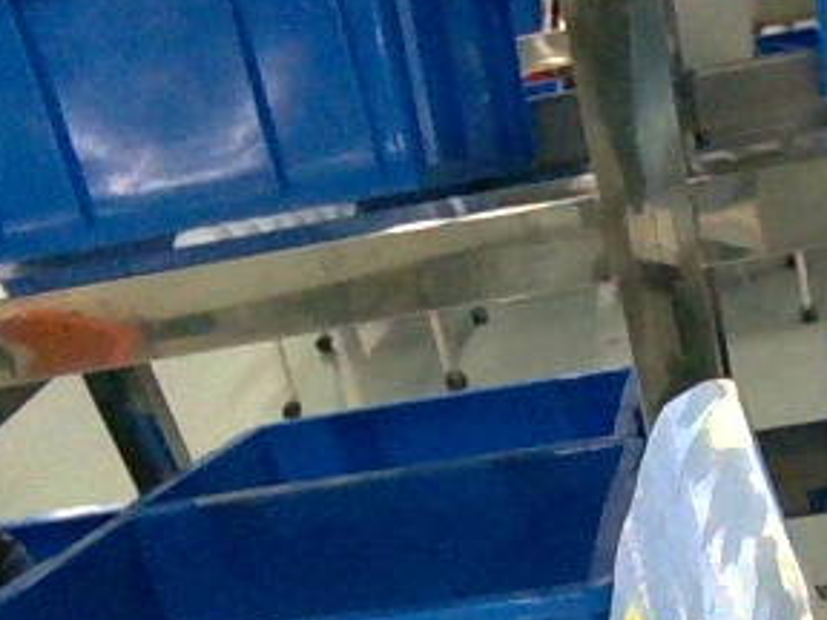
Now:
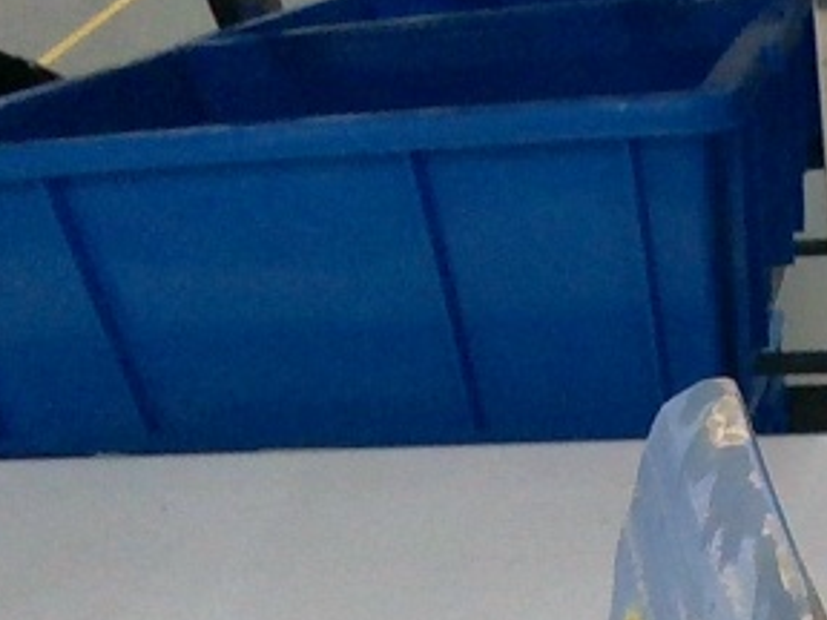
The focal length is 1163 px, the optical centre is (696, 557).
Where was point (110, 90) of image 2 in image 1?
[78, 574]
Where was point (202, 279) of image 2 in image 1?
out of view
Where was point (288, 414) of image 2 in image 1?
out of view
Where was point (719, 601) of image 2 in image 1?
moved
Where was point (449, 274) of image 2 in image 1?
out of view
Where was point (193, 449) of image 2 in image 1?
out of view
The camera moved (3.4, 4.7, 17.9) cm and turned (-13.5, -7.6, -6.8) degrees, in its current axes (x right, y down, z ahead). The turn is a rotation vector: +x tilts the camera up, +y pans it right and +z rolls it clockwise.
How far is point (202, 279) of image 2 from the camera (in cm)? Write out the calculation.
In image 1: out of view, so can't triangulate
Depth by eye: about 56.1 cm
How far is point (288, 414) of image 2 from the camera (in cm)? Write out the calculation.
In image 1: out of view, so can't triangulate
Depth by eye: about 59.7 cm
